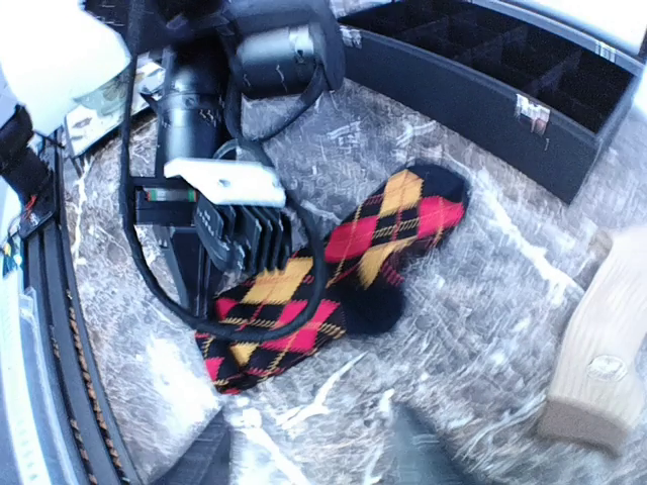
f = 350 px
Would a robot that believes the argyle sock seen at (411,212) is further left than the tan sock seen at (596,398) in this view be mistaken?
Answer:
no
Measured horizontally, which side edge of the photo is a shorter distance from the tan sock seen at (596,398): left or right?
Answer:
right
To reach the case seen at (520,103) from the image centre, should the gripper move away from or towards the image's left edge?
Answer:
away from
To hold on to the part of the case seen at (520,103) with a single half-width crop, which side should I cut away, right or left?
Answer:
left
